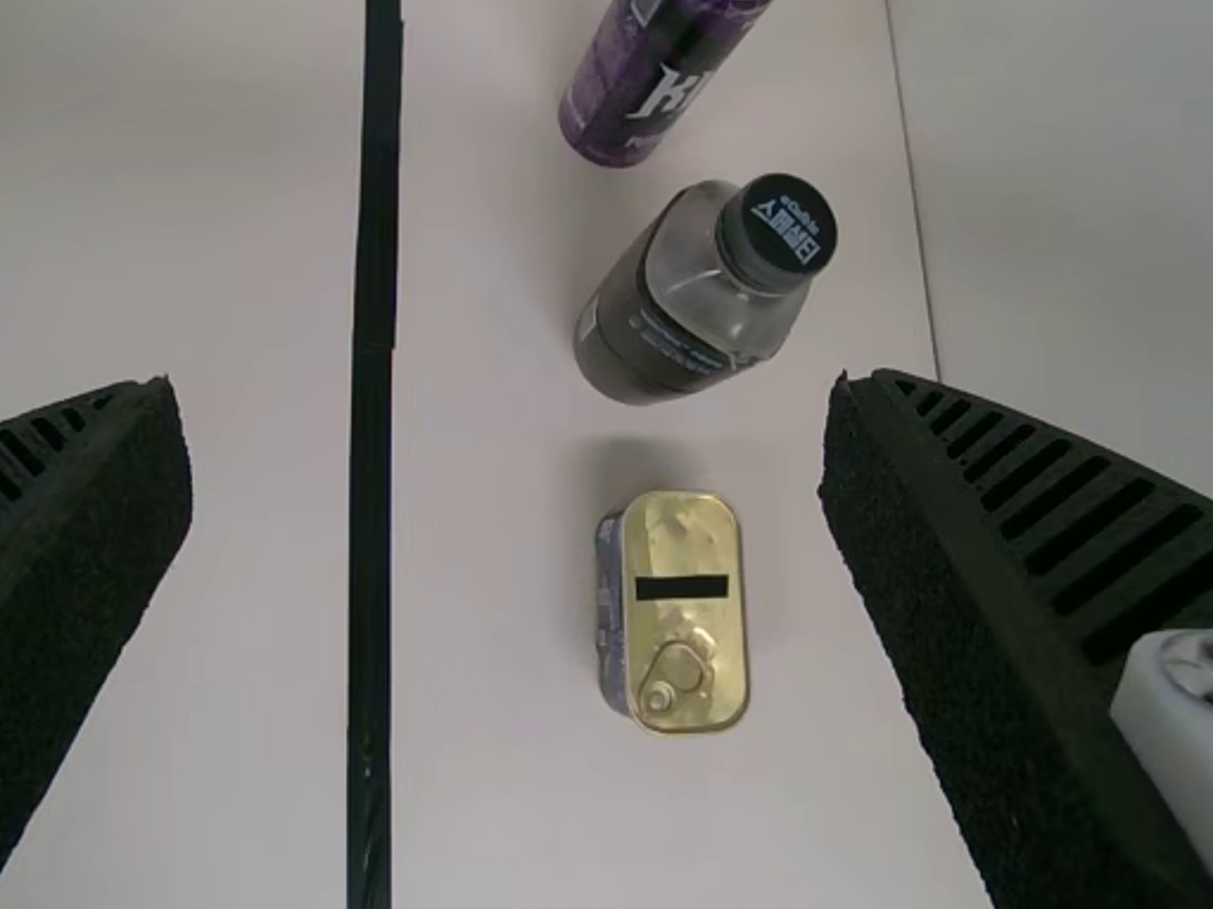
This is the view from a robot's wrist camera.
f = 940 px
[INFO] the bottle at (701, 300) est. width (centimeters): 6.9
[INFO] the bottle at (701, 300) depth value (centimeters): 34.8
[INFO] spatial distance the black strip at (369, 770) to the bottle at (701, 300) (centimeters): 24.0
